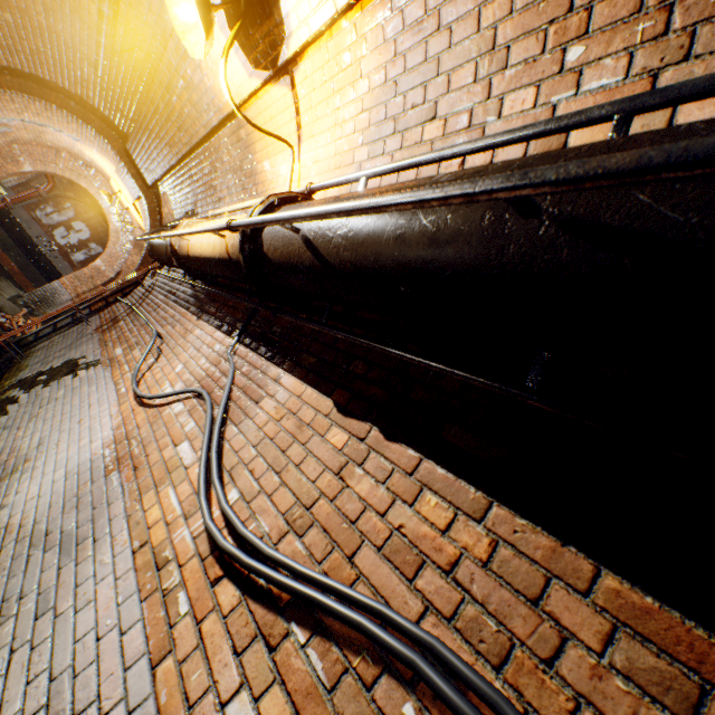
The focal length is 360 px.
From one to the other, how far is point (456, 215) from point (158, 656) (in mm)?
1788

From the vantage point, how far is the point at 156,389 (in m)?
3.27

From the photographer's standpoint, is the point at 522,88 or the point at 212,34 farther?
the point at 212,34

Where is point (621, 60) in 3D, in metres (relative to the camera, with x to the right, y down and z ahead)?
(0.89, -0.99, 1.20)

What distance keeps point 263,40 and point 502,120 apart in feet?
6.97

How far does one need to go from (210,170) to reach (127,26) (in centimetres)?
160

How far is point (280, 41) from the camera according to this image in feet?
8.15

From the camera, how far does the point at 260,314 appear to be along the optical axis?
3090mm

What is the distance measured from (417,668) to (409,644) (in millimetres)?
102

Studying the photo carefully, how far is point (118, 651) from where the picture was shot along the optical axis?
1.38m

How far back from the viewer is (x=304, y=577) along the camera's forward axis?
48.8 inches

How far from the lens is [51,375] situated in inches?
195

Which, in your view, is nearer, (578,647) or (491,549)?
(578,647)

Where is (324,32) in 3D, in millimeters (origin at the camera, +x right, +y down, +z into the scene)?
(-210, -2066, 2275)

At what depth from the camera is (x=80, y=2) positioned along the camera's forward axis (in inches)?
163

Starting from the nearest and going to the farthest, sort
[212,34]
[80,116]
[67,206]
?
1. [212,34]
2. [80,116]
3. [67,206]

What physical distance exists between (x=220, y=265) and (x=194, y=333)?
5.67 feet

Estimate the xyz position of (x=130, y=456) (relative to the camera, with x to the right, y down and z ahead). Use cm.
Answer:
(-160, 70, 252)

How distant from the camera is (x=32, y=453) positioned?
3.18m

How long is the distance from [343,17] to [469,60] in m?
1.03

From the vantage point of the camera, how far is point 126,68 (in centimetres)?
494

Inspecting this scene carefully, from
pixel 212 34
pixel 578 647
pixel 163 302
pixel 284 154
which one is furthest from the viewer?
pixel 163 302
